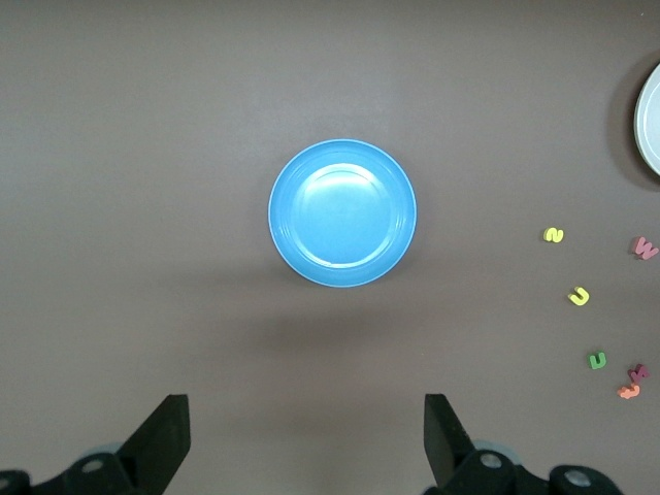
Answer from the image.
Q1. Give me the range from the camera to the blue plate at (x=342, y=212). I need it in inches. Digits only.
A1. 21.6

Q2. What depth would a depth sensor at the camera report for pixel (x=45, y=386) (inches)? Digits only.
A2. 22.5

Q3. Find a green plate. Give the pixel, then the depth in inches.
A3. Not in frame.

